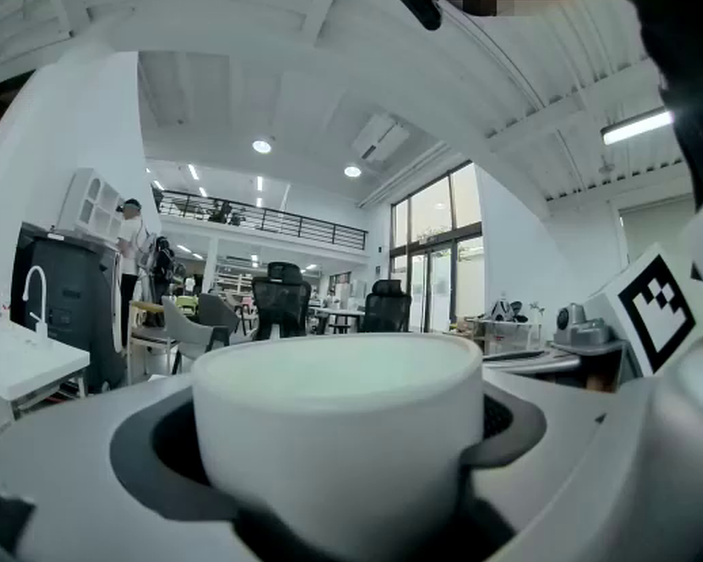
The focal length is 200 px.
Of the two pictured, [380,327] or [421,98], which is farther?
[380,327]

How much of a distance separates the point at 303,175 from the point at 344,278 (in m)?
3.841

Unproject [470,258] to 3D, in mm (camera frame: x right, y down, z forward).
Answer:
(2550, -449, 4074)

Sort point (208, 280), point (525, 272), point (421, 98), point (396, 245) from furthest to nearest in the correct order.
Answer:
point (396, 245), point (208, 280), point (525, 272), point (421, 98)

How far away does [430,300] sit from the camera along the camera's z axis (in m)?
4.965

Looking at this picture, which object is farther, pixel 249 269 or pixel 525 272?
pixel 249 269

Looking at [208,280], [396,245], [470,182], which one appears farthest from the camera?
[396,245]

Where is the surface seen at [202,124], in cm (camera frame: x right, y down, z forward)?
(-438.5, -460.9, 419.6)

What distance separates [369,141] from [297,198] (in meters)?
3.181

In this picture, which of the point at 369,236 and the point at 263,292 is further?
the point at 369,236

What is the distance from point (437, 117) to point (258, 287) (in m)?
2.011

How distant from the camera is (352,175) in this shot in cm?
560.3

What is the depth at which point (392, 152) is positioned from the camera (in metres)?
5.120

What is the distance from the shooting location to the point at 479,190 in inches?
137.64

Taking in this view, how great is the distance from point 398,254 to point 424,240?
106.3 centimetres

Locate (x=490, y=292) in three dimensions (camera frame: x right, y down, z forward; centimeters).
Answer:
(245.9, 23.5, 328.5)

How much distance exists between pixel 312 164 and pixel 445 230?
462.9 centimetres

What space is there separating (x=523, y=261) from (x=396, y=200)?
4.479 metres

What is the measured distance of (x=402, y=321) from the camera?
5.964 ft

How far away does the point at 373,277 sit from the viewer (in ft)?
21.834

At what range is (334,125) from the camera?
457.0 cm

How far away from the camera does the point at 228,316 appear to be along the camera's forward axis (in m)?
1.429

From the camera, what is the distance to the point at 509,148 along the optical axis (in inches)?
58.30
